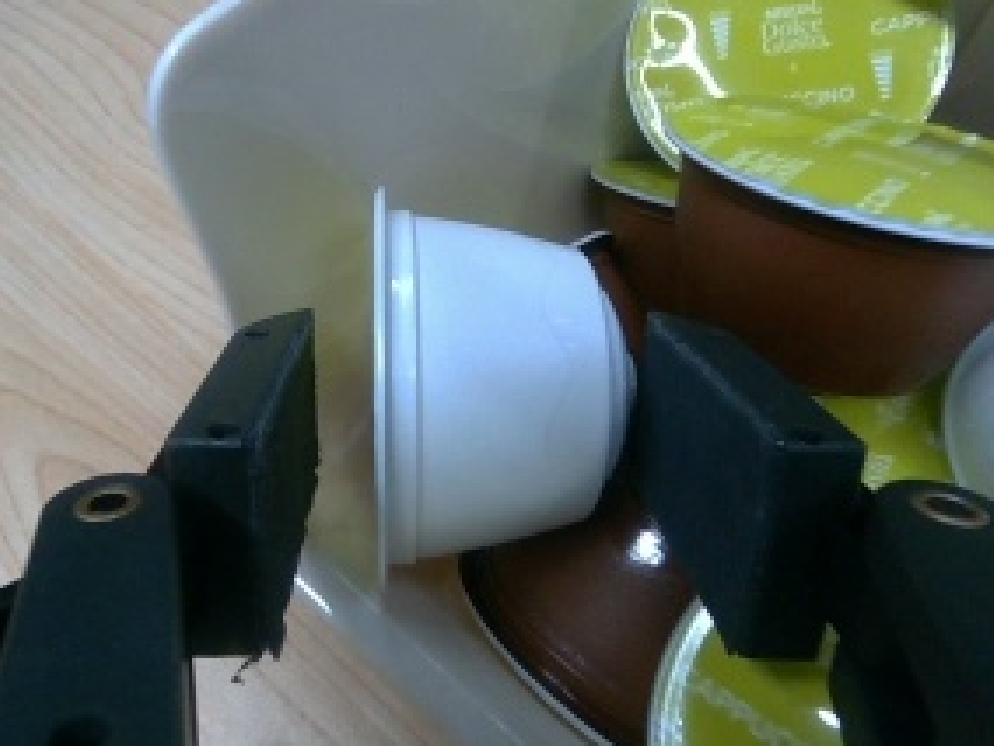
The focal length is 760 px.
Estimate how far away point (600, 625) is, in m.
0.100
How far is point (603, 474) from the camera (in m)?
0.081
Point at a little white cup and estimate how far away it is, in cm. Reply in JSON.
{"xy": [502, 383], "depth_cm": 8.7}
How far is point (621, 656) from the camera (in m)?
0.097
